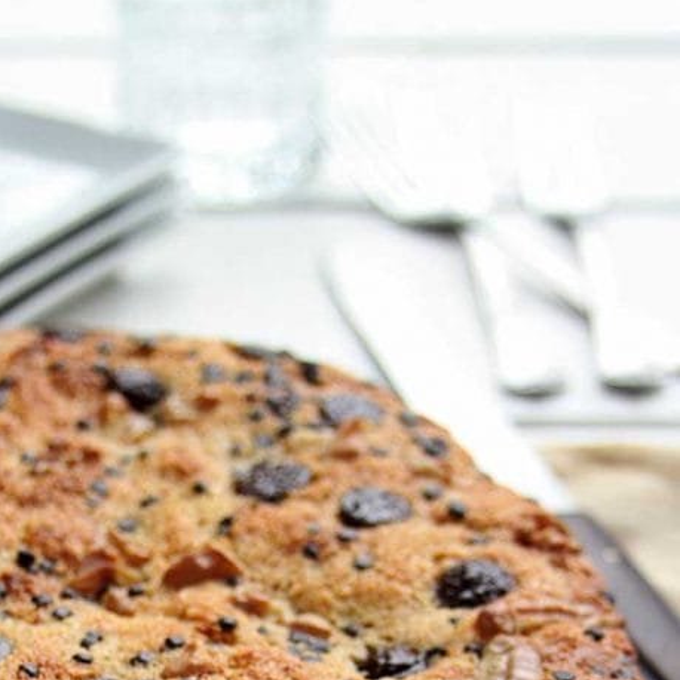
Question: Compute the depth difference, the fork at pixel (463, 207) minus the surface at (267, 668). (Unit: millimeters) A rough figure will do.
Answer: 316 mm behind.

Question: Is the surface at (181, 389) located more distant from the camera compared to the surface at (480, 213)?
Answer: nope

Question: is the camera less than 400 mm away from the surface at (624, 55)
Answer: nope

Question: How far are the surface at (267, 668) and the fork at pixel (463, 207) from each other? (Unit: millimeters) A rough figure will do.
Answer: Roughly 354 mm in a straight line.

